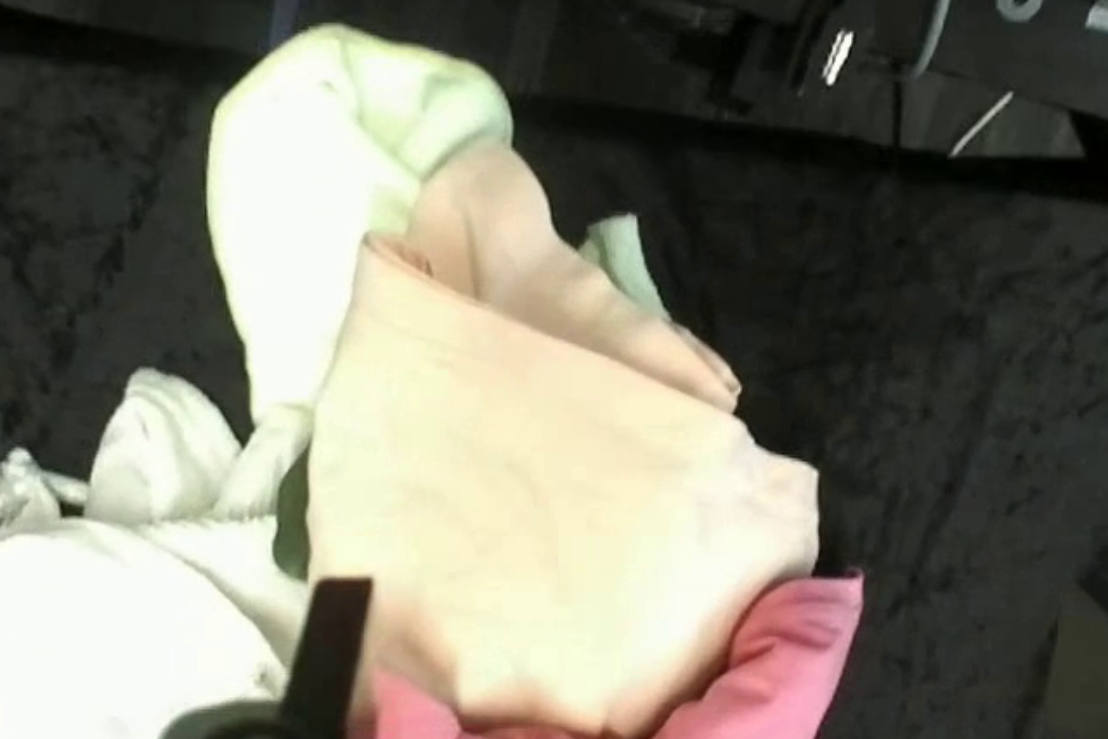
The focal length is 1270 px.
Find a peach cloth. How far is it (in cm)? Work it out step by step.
Position in the image: (571, 519)
Edge pixels: (347, 313), (709, 679)
Span in the image = √((709 − 347)² + (679 − 313)²) = 515 px
Physical span ≈ 18.9 cm
Distance from the camera = focal length × physical span / span in the image = 1270 × 18.9 / 515 = 46.6 cm
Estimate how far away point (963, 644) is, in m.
0.603
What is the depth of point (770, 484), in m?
0.475
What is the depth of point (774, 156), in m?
0.526
